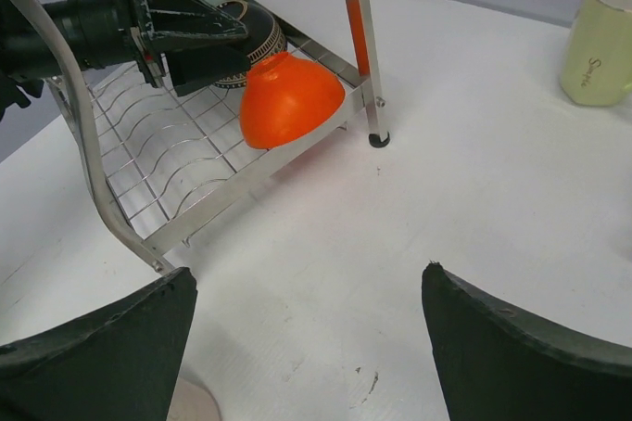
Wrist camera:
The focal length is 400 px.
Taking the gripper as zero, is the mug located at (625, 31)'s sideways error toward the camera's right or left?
Right.
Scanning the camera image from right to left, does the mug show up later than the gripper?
No.
